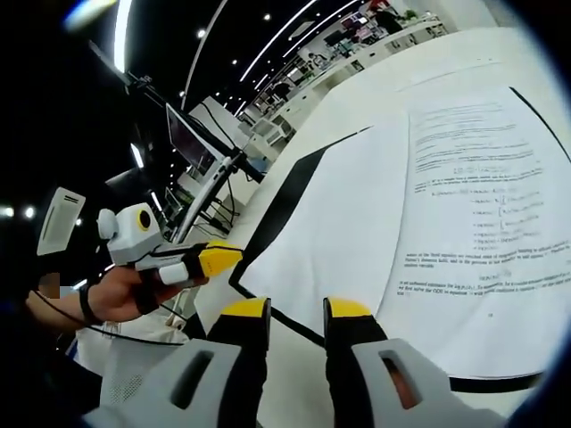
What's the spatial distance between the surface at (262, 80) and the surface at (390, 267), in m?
approximately 6.191 m
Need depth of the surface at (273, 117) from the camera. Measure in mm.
approximately 2988 mm
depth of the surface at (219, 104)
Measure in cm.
approximately 400.0 cm
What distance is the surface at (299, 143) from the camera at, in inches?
approximately 21.9 in
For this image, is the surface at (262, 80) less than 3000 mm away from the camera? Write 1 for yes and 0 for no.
0
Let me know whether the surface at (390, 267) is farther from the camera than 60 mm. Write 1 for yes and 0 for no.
1
